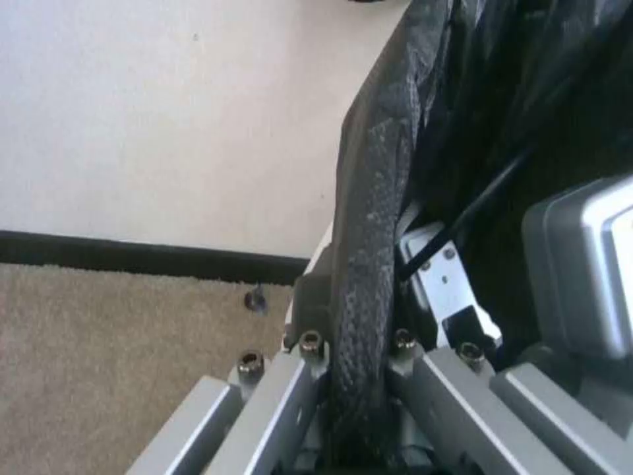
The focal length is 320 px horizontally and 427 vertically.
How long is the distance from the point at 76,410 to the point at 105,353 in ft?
0.22

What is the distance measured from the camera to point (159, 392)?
1.566 feet

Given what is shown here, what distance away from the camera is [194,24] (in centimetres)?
37.0

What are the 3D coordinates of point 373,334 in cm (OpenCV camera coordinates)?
(1.8, 2.1, 9.6)

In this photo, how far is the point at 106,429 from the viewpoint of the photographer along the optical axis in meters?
0.44

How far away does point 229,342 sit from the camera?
547 mm

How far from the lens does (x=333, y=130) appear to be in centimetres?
46.5

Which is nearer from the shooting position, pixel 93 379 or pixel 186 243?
pixel 93 379

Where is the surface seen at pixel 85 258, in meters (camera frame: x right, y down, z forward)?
(-0.396, 0.023, 0.548)

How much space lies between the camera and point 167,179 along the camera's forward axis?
488 mm

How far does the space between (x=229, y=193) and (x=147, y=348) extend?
8.91 inches

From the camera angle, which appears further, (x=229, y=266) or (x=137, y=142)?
(x=229, y=266)

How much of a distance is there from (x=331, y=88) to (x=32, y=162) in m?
0.43

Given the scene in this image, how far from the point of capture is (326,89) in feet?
1.41

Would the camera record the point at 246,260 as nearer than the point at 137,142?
No

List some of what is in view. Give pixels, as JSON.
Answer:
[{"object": "trash bin", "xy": [321, 253]}]

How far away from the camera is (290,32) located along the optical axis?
0.39 m

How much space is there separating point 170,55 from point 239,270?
300 mm
